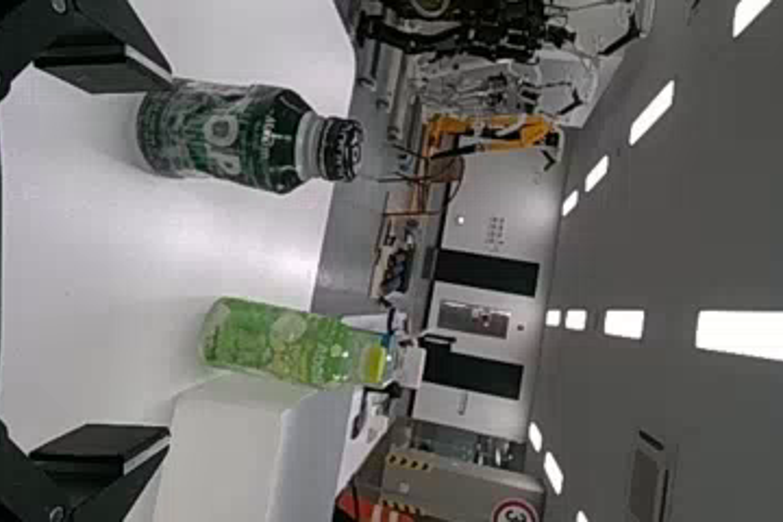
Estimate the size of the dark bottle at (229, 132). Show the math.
Actual size: about 13.3 cm
Edges: (140, 118), (359, 153)
Size in pixels = sqrt((359 - 140)^2 + (153 - 118)^2) = 222 px
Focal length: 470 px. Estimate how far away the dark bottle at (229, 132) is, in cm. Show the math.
Depth = focal length * actual size / size in pixels = 470 * 13.3 / 222 = 28.2 cm
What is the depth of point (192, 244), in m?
0.365
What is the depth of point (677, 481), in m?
3.475
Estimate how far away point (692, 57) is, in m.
4.676
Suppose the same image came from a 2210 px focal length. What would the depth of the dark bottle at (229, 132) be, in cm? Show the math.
Depth = focal length * actual size / size in pixels = 2210 * 13.3 / 222 = 132.4 cm
